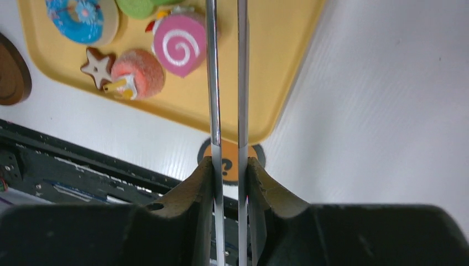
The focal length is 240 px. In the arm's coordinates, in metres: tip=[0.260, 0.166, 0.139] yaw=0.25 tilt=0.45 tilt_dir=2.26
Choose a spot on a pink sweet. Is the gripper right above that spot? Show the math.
Pink sweet: at (180, 41)
Spot straight below the gripper: (256, 94)
Gap right in the picture ≈ -0.069 m
Gap up in the picture ≈ 0.057 m
Picture right, in the arm's axes = (cos(yaw), sin(yaw)) = (cos(0.25), sin(0.25)) = (0.969, 0.247)
Picture up, in the arm's axes = (-sin(yaw), cos(yaw)) = (-0.247, 0.969)
Move = gap right * picture right + gap up * picture up = -0.069 * (0.969, 0.247) + 0.057 * (-0.247, 0.969) = (-0.081, 0.038) m
Goal = tip + move = (0.260, 0.166) + (-0.081, 0.038) = (0.179, 0.204) m
Distance to move = sqrt((-0.081)^2 + 0.038^2) = 0.089 m
Lined up (within 0.02 m)? 0.089 >= 0.02, so no
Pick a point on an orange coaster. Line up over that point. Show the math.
Orange coaster: at (228, 147)
Spot straight below the gripper: (256, 94)
Gap right in the picture ≈ -0.033 m
Gap up in the picture ≈ -0.073 m
Picture right, in the arm's axes = (cos(yaw), sin(yaw)) = (cos(0.25), sin(0.25)) = (0.969, 0.247)
Picture up, in the arm's axes = (-sin(yaw), cos(yaw)) = (-0.247, 0.969)
Move = gap right * picture right + gap up * picture up = -0.033 * (0.969, 0.247) + (-0.073) * (-0.247, 0.969) = (-0.014, -0.079) m
Goal = tip + move = (0.260, 0.166) + (-0.014, -0.079) = (0.246, 0.087) m
Distance to move = sqrt((-0.014)^2 + (-0.079)^2) = 0.080 m
Already lined up (within 0.02 m)? 0.080 >= 0.02, so no
